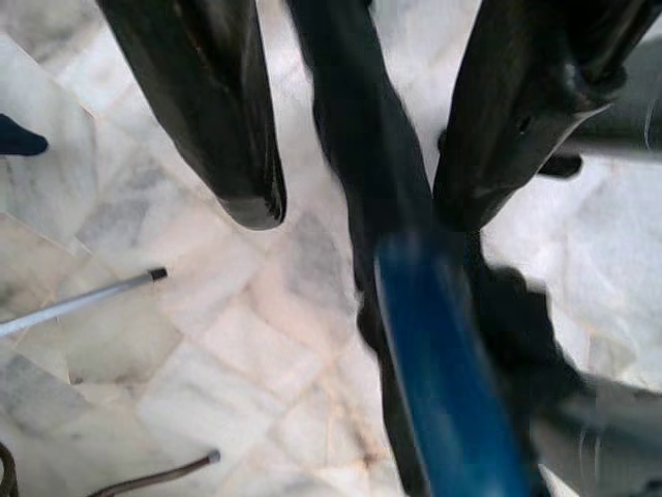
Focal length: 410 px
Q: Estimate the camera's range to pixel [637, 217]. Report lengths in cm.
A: 75.3 cm
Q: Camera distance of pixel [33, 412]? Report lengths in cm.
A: 98.3 cm
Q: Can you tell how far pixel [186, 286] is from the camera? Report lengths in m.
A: 0.876 m
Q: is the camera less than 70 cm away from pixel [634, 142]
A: yes
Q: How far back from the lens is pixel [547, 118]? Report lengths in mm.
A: 61 mm
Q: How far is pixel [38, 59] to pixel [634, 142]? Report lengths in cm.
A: 99.6 cm
